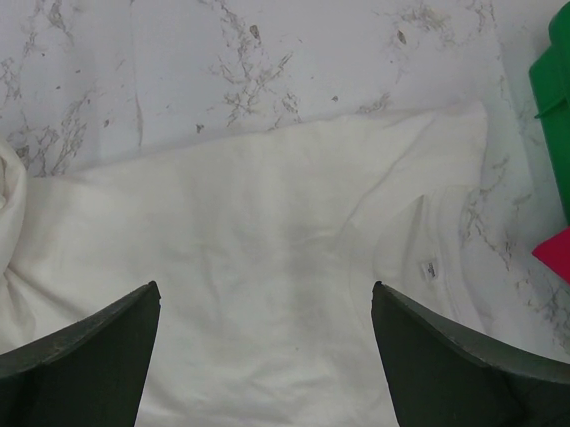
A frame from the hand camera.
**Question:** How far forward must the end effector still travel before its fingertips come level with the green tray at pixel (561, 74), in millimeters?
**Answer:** 181 mm.

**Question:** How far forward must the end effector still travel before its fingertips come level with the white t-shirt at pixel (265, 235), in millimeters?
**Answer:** 130 mm.

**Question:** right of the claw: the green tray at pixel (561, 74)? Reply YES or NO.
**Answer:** YES.

